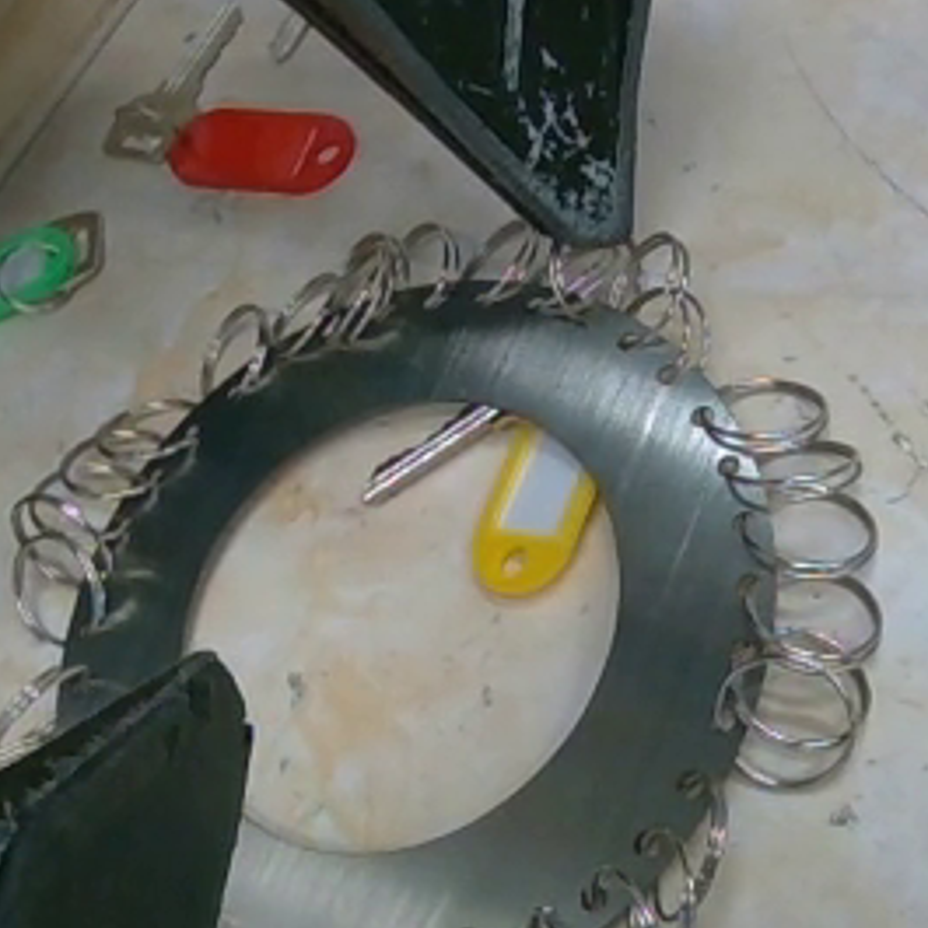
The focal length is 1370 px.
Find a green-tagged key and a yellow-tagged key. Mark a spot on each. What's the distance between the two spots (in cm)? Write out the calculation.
Green-tagged key: pixel (50, 260), depth ≈ 31.9 cm
Yellow-tagged key: pixel (541, 499), depth ≈ 25.1 cm
Difference across the image ≈ 13.1 cm
Depth difference = 31.9 - 25.1 = 6.8 cm
Total distance = sqrt(difference across the image^2 + depth difference^2) = sqrt(13.1^2 + 6.8^2) = 14.8 cm
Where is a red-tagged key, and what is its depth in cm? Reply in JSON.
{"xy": [239, 148], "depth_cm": 31.9}
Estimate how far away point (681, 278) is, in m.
0.27
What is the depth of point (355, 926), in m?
0.22
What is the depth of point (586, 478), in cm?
24.9
